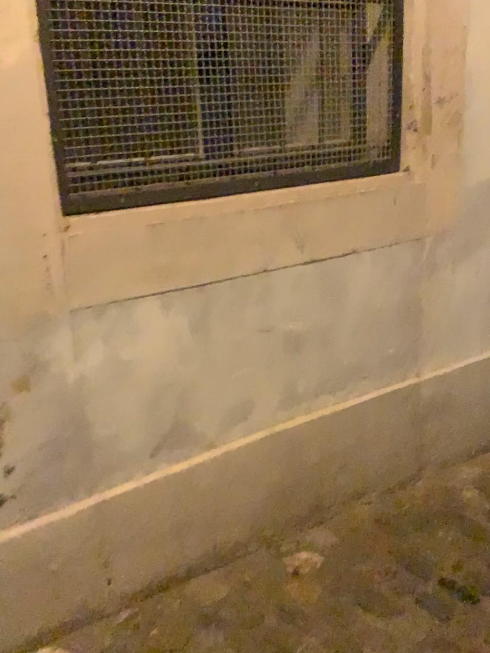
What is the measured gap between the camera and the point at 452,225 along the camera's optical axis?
229cm

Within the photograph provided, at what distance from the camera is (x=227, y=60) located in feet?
5.95

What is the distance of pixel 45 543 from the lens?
65.1 inches

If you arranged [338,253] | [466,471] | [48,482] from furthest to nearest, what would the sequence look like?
[466,471]
[338,253]
[48,482]

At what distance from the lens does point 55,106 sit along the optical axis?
1.58 metres

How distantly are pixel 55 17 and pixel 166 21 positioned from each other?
0.83ft

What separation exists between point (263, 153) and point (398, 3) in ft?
1.86

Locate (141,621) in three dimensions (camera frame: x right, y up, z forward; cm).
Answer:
(-24, -69, 177)

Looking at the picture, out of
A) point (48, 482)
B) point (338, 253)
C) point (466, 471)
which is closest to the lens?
point (48, 482)

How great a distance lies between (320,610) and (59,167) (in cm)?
119

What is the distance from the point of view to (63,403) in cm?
162

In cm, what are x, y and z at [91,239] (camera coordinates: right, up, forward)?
(-32, 18, 160)

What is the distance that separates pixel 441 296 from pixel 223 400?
835 mm

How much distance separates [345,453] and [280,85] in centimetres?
102

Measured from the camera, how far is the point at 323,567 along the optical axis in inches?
78.2

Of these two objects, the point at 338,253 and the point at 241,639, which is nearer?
the point at 241,639

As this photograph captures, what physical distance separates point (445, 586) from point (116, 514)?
2.83ft

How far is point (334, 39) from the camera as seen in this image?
81.0 inches

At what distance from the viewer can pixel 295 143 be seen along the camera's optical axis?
6.57 feet

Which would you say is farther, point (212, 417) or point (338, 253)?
point (338, 253)

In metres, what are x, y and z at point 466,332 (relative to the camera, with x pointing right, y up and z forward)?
(0.72, -0.02, 2.45)

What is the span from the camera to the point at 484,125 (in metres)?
2.29

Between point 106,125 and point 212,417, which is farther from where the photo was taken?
point 212,417
